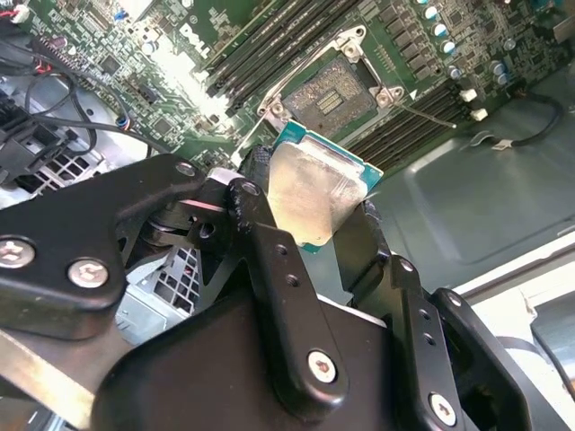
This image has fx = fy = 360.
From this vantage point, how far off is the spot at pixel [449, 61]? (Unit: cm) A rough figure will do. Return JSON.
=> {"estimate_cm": 27}
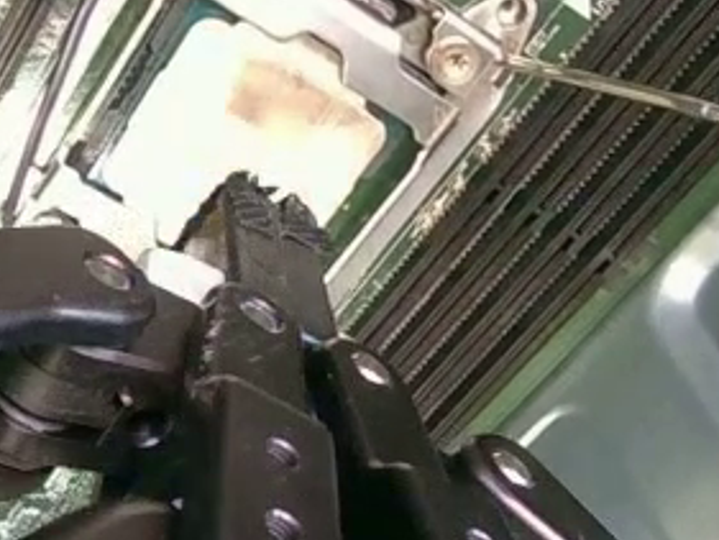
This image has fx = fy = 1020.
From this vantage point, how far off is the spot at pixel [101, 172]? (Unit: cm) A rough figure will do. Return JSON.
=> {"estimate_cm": 19}
